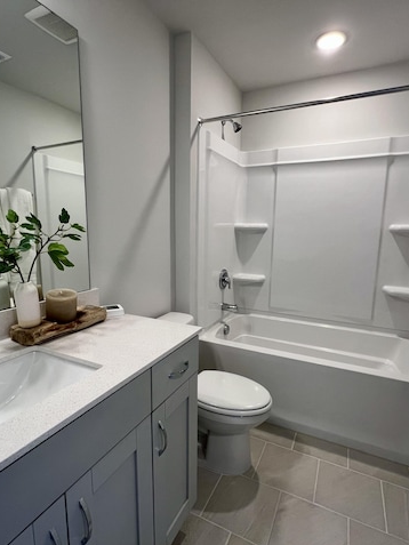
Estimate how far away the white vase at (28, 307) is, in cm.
107.8
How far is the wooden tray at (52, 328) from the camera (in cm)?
110.4
